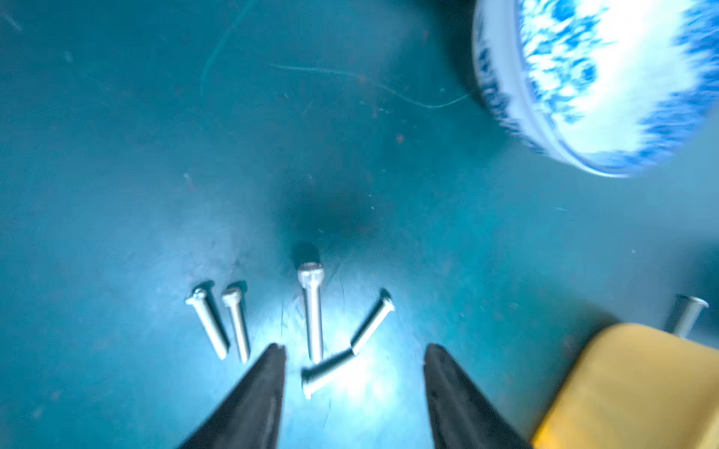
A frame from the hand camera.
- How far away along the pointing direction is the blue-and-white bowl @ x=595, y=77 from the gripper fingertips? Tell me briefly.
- 3.5 inches in the pointing direction.
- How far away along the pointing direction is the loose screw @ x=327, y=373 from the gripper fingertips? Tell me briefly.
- 0.9 inches in the pointing direction.
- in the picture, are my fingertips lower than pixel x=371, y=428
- No.
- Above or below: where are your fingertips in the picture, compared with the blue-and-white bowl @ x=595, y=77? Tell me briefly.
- In the picture, the fingertips are below the blue-and-white bowl @ x=595, y=77.
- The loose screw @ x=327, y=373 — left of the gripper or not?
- Yes
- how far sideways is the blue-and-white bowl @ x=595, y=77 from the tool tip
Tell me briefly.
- About 5.0 inches right.
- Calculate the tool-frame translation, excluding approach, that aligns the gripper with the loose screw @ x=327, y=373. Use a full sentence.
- It's 0.6 inches left and 1.6 inches down in the gripper's frame.
